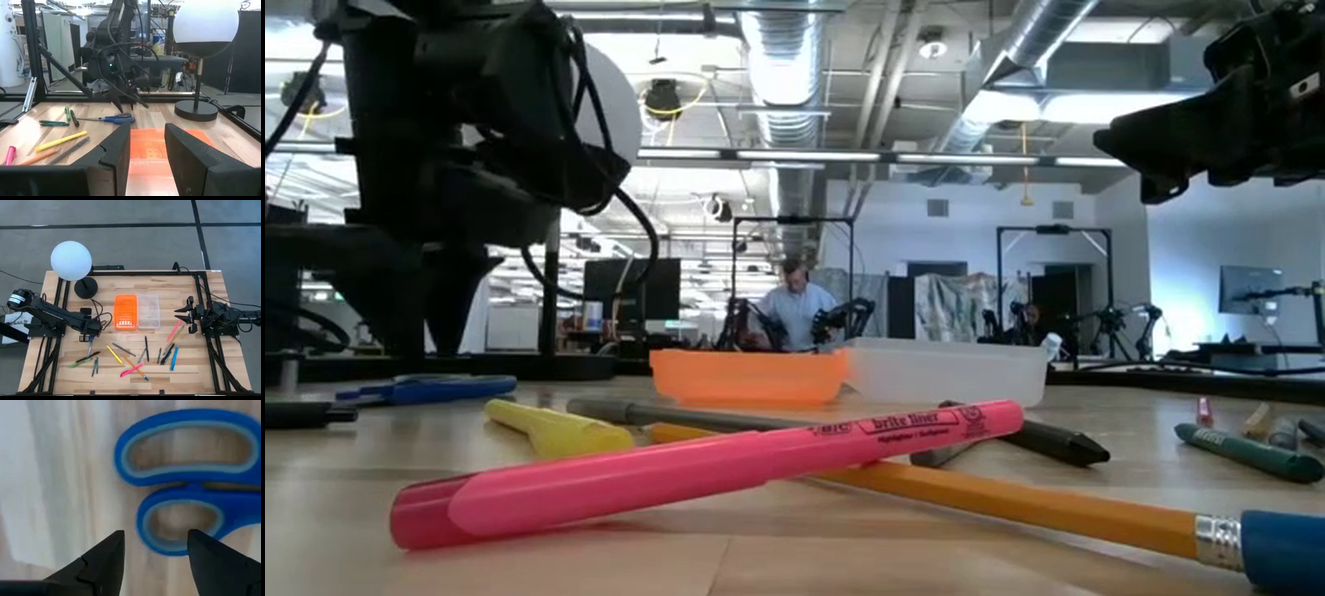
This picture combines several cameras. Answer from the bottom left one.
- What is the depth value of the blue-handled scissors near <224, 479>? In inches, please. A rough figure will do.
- 4 inches.
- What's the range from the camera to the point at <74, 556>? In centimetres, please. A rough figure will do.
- 16 centimetres.
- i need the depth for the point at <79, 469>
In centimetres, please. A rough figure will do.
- 14 centimetres.
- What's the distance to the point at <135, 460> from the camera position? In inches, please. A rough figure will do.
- 5 inches.
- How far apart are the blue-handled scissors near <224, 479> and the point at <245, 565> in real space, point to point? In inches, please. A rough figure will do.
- 2 inches.
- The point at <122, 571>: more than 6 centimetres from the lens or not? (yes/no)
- Yes.
